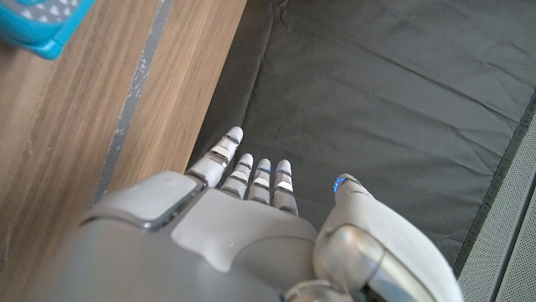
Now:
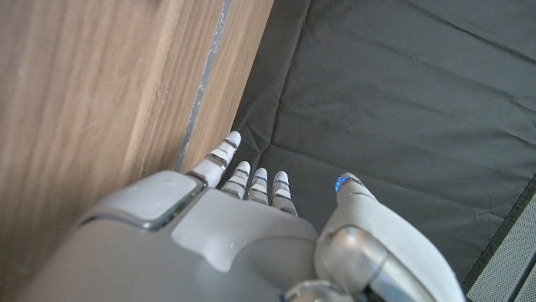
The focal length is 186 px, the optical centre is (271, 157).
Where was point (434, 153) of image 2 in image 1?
[393, 181]
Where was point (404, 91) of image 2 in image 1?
[361, 123]
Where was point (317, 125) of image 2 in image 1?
[280, 156]
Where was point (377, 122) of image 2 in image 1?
[338, 153]
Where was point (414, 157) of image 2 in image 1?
[375, 186]
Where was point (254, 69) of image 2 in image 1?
[214, 101]
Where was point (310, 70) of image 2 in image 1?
[270, 102]
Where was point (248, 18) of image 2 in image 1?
[193, 58]
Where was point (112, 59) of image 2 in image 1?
out of view
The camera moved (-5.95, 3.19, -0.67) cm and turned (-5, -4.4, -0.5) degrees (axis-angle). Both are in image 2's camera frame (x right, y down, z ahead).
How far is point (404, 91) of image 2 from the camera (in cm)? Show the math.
Same point in image 1: (361, 123)
Lens distortion: small
Without the rotation = (361, 123) rotated by (5, 4.4, 0.5) degrees = (382, 105)
Disparity in x = 382 - 404 = -22 px
Pixels from centre = 382 - 271 = 111 px
Depth = (focal length * move right - pixels from centre * move ahead) / disparity = (186 * (-5.95) - 111 * (-0.67)) / (-22) = (-1106.7 - (-74.37)) / (-22) = -1032.33 / (-22) = 46.9 cm
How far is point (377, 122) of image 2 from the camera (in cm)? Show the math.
Same point in image 1: (338, 153)
Lens distortion: small
Without the rotation = (338, 153) rotated by (5, 4.4, 0.5) degrees = (355, 137)
Disparity in x = 355 - 377 = -22 px
Pixels from centre = 355 - 271 = 84 px
Depth = (focal length * move right - pixels from centre * move ahead) / disparity = (186 * (-5.95) - 84 * (-0.67)) / (-22) = (-1106.7 - (-56.28)) / (-22) = -1050.42 / (-22) = 47.7 cm
